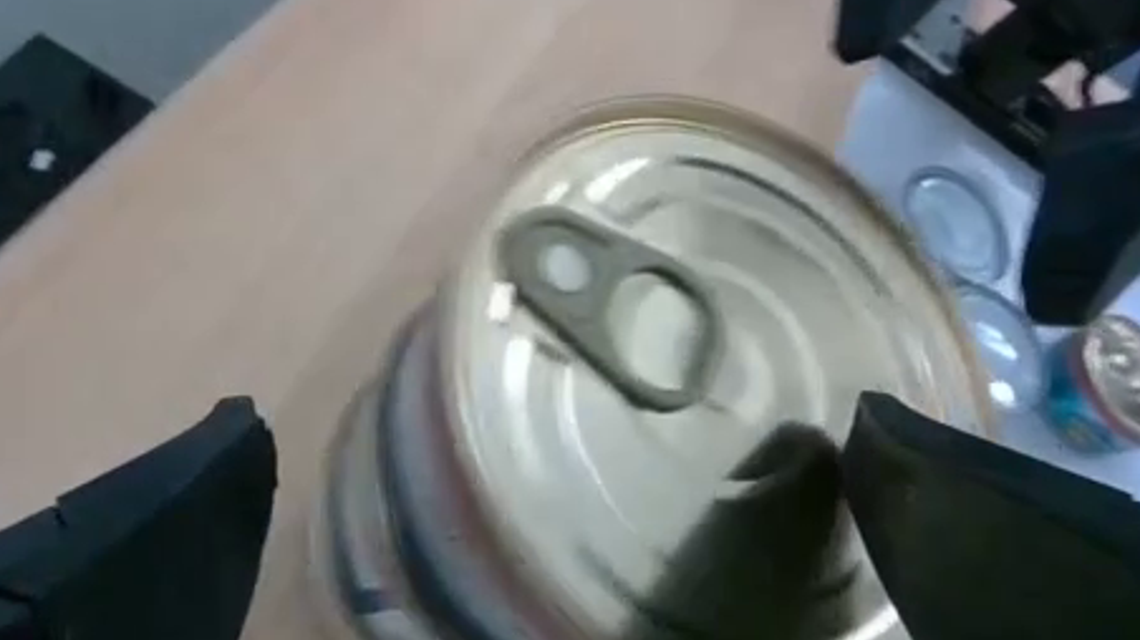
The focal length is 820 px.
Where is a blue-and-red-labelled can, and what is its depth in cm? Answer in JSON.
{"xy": [1118, 409], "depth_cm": 48.5}
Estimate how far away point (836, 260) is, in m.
0.124
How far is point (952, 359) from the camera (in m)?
0.125
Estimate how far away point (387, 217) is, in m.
0.225
